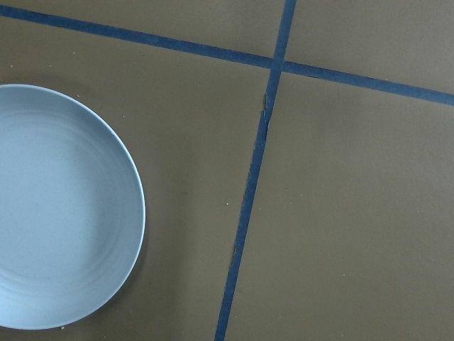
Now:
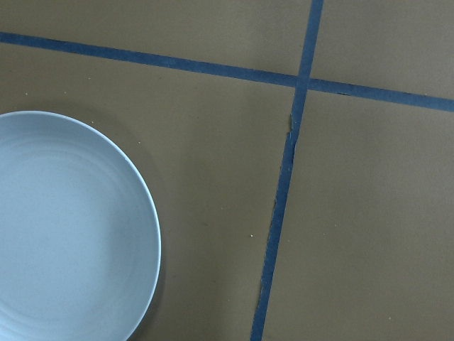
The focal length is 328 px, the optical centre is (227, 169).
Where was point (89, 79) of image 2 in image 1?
[74, 53]
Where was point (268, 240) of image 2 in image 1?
[242, 208]
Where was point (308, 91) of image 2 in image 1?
[282, 73]
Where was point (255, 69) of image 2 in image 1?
[234, 50]
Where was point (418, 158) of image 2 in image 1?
[376, 137]
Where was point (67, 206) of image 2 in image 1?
[55, 175]
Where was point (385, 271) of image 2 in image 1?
[342, 235]
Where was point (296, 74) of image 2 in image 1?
[272, 56]
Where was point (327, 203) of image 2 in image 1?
[295, 176]
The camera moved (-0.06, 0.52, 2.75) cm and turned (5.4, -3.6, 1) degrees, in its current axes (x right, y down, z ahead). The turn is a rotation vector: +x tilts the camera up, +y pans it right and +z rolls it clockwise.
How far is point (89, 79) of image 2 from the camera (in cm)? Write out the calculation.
Same point in image 1: (74, 53)
Lens distortion: small
With the camera's turn undone = (74, 53) rotated by (-5.4, 3.6, -1) degrees = (101, 92)
Shift in y = 92 - 79 = 13 px
Pixels from centre = 92 - 169 = -77 px
Depth = (focal length * move down - pixels from centre * move ahead) / shift = (328 * 0.52 - (-77) * 2.75) / 13 = (170.56 - (-211.75)) / 13 = 382.31 / 13 = 29.4 cm
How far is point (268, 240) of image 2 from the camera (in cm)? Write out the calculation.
Same point in image 1: (242, 208)
Lens distortion: small
With the camera's turn undone = (242, 208) rotated by (-5.4, 3.6, -1) degrees = (264, 240)
Shift in x = 264 - 268 = -4 px, too small to triangulate
Depth by eye: about 28.9 cm
